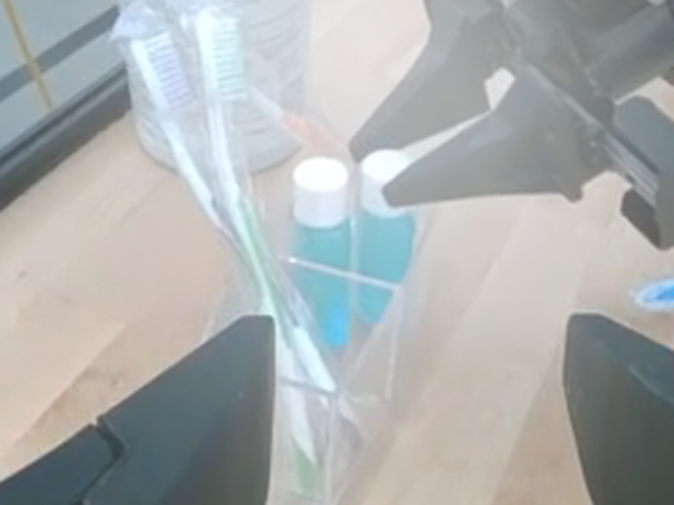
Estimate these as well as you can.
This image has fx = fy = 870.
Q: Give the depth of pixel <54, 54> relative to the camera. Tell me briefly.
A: About 215.7 cm.
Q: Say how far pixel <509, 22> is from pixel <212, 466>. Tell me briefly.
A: Best guess: 31.2 cm.
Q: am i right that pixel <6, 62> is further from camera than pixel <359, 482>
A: yes
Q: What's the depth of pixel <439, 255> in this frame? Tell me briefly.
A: Approximately 46.1 cm.
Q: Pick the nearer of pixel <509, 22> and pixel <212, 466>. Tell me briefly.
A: Pixel <212, 466> is nearer.
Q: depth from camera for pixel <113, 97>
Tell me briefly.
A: It's 53.2 cm away.
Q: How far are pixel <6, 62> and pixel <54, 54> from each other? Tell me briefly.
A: Roughly 12.1 cm.
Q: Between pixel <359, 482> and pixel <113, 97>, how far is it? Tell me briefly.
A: The distance is about 29.5 cm.
